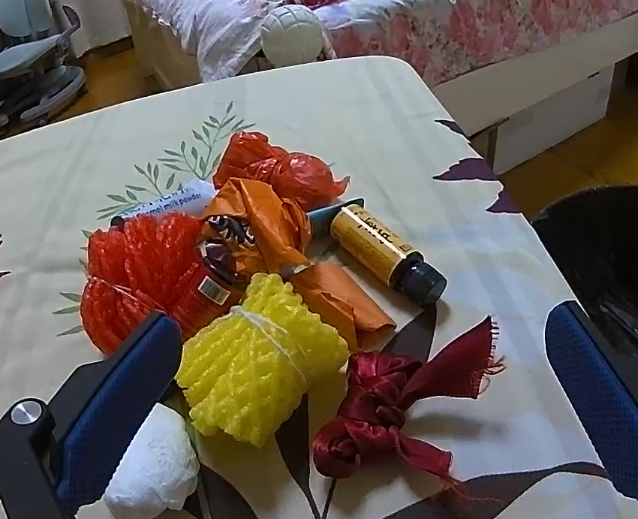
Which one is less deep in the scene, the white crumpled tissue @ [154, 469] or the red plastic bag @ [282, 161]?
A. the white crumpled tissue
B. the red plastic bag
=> A.
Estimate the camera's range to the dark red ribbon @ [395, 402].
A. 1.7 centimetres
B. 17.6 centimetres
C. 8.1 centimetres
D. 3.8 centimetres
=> B.
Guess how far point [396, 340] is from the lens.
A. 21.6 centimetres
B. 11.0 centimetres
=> A.
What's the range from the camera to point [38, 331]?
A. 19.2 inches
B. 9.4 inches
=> B.
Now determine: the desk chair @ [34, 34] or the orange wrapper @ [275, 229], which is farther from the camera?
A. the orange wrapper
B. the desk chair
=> B.
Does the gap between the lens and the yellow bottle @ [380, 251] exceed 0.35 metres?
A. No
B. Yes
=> A.
